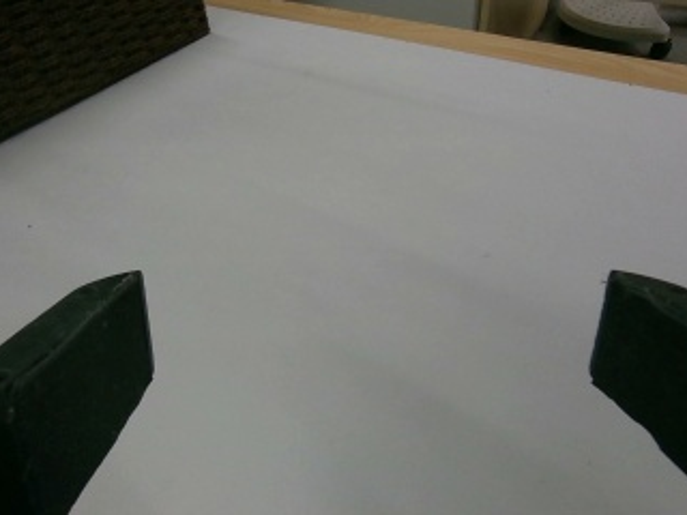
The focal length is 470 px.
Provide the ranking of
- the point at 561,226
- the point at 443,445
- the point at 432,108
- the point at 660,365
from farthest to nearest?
the point at 432,108 → the point at 561,226 → the point at 443,445 → the point at 660,365

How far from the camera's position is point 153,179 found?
1.096 feet

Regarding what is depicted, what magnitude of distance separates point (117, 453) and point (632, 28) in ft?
5.88

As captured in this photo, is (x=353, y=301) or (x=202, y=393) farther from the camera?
(x=353, y=301)

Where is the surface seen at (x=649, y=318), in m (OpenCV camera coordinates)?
(0.052, 0.011, 0.081)

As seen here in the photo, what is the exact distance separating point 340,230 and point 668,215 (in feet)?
0.60

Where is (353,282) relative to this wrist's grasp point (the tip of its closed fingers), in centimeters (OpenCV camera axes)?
(0.0, 0.7, 13.8)

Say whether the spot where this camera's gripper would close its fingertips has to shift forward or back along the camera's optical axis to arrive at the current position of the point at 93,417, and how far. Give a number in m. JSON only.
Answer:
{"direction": "back", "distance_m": 0.040}

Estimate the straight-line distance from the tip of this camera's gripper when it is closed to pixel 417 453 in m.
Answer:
0.10

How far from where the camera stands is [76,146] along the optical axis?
0.38 meters

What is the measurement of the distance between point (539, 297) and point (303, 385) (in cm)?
12.3

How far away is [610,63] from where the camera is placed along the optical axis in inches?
16.37

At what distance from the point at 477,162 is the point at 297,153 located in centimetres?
12.6

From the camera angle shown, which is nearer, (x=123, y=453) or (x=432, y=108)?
(x=123, y=453)

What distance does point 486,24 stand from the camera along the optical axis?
137.2 centimetres

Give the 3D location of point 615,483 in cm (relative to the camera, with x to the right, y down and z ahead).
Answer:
(9.9, 8.2, 17.2)

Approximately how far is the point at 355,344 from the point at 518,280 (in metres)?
0.09

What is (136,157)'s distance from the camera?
1.173ft

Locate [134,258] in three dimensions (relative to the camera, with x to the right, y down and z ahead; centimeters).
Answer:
(-12.7, 0.1, 27.9)

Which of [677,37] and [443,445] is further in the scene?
[677,37]

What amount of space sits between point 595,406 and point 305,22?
1.682ft

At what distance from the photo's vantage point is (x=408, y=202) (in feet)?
0.96

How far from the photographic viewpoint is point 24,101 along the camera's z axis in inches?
15.54

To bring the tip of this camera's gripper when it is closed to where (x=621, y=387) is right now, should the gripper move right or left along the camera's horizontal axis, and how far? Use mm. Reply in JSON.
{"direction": "right", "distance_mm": 47}

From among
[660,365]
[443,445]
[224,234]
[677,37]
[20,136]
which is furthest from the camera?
[677,37]

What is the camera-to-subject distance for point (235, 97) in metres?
0.41

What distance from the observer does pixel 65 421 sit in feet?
0.22
